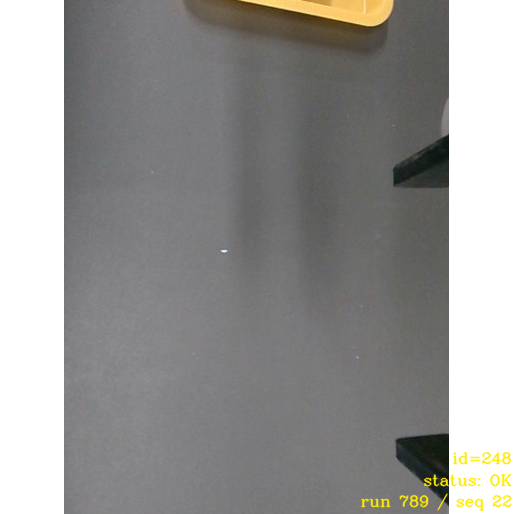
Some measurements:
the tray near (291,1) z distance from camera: 51.9 cm.
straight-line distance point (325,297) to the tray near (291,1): 35.7 cm.
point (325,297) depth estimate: 53.4 cm.
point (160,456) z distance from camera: 48.0 cm.
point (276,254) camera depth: 52.2 cm.
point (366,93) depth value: 55.8 cm.
